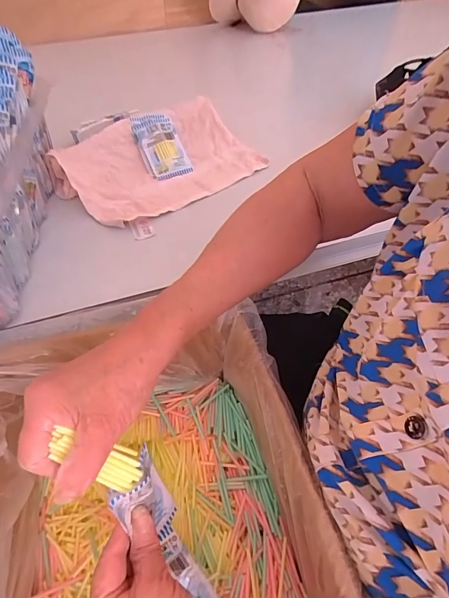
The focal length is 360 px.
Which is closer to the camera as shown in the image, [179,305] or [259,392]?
[179,305]

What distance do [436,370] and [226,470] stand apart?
295 millimetres

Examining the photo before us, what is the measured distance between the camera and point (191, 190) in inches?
22.71

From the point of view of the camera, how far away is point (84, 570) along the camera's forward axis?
1.176 ft

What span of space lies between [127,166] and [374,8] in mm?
1371

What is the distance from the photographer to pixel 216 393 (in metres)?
0.48

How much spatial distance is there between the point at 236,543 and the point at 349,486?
21.1cm

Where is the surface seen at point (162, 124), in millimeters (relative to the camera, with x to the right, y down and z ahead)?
(-108, -303, 634)

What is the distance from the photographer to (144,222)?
0.52 meters

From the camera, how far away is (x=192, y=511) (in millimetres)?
397

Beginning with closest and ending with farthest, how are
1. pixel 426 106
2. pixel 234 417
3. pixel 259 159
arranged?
pixel 426 106 < pixel 234 417 < pixel 259 159

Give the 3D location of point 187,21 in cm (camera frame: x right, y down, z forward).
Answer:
(-14.5, -107.6, 143.6)

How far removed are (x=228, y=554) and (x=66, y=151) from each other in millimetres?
601

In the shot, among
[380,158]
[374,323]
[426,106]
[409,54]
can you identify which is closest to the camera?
[426,106]

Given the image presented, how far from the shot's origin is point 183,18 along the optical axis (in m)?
1.41

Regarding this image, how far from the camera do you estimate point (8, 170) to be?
420mm

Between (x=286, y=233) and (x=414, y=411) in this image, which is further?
(x=286, y=233)

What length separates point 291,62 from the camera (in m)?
1.27

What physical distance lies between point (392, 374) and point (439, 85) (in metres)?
0.19

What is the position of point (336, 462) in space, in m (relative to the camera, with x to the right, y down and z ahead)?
(0.081, 0.120, 0.261)

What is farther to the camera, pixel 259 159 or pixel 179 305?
pixel 259 159

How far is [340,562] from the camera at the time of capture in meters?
0.25

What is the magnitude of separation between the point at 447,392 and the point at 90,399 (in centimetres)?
21.6
